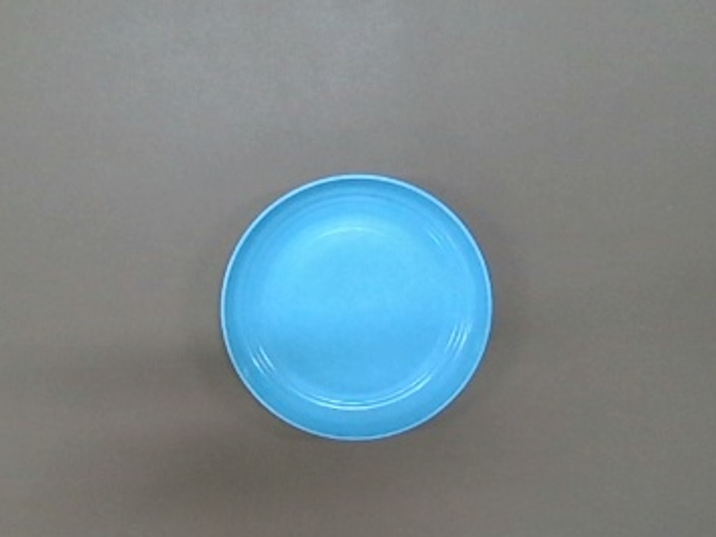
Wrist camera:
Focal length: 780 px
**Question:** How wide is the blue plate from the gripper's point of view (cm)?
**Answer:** 19.6 centimeters wide.

